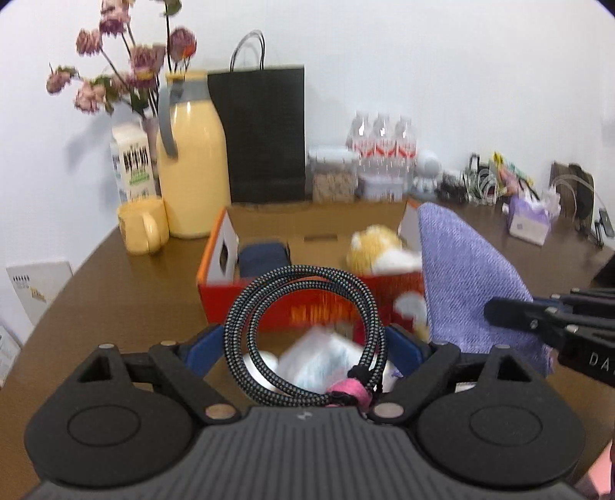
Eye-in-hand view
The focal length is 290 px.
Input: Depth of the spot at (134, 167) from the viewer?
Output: approximately 508 millimetres
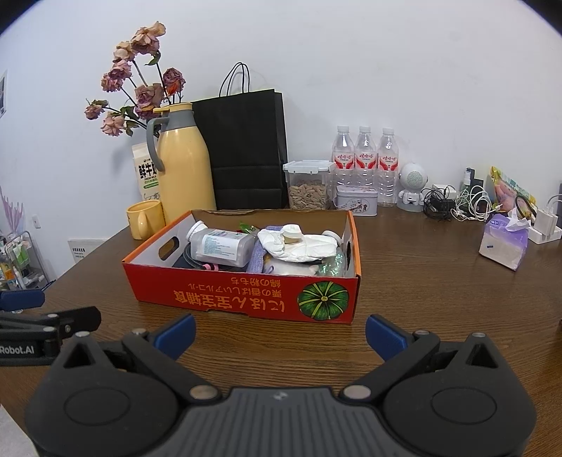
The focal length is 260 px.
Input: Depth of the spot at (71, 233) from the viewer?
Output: approximately 1057 millimetres
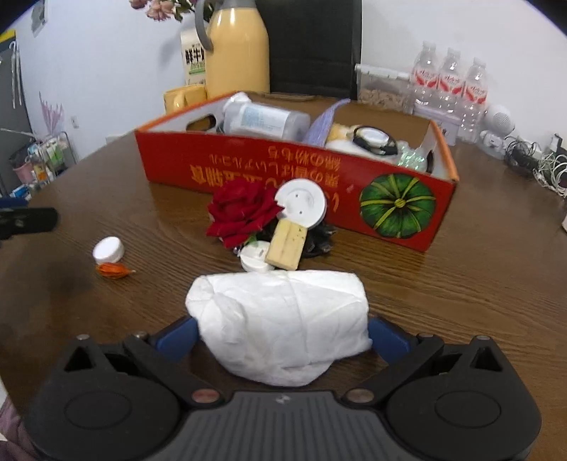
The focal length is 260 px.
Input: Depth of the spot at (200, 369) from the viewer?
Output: approximately 131 millimetres
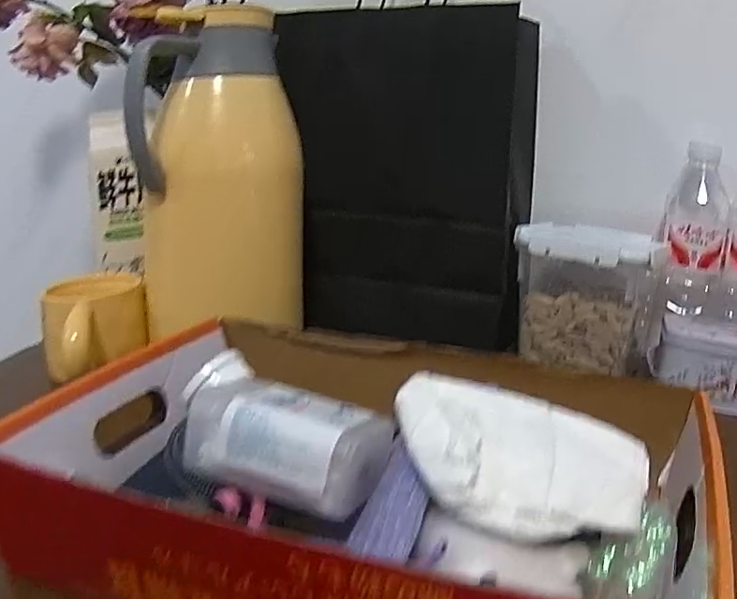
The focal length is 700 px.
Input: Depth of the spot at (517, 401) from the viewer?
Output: approximately 300 millimetres
